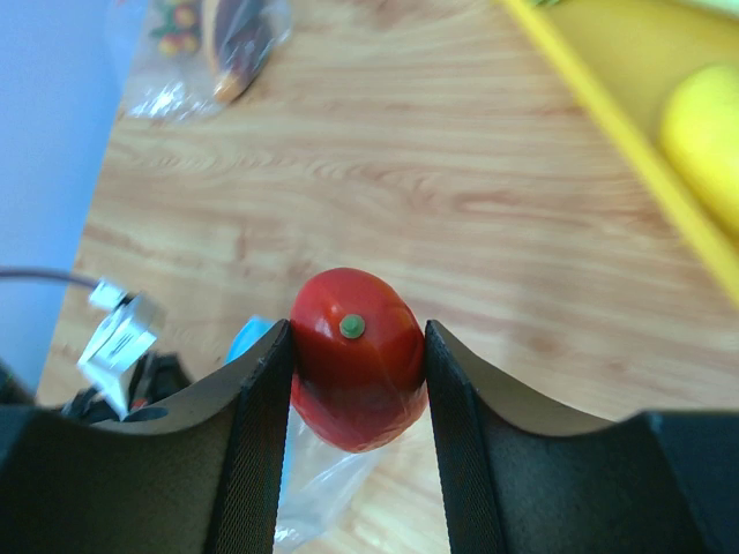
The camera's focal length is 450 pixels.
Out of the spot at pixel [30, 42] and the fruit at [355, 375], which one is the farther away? The spot at pixel [30, 42].
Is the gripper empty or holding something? It is holding a round red object between its fingers.
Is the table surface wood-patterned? Yes, the surface has a light wood grain pattern.
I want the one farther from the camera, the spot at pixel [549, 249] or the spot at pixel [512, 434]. The spot at pixel [549, 249].
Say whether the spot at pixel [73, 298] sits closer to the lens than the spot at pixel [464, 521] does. No.
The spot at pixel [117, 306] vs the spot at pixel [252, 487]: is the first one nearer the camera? No.
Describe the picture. A dark two-fingered gripper holds a shiny red, tomato-like object above a wood-grain surface, with clear plastic bags and part of a yellow container holding a yellow item around it.
